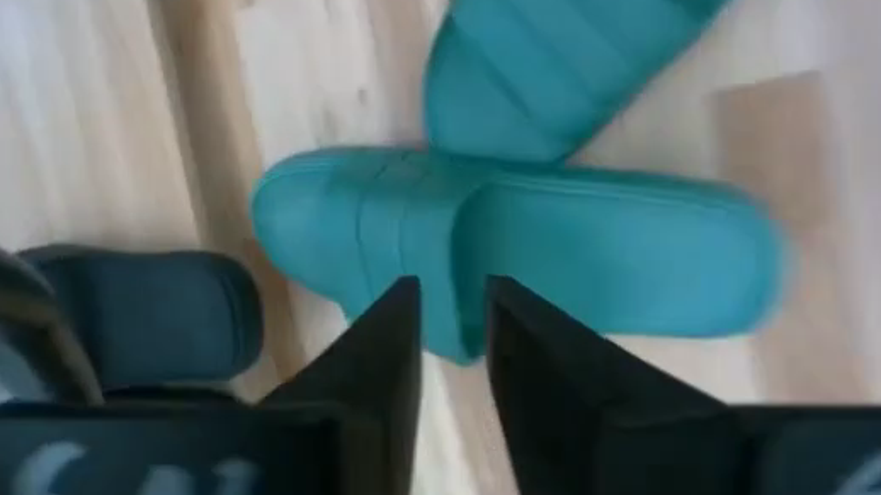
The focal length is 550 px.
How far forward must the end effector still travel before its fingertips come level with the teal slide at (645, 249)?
About 12.2 centimetres.
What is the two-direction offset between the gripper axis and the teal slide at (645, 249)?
9.4 centimetres right, then 4.5 centimetres down.
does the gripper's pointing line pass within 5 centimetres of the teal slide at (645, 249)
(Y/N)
N.
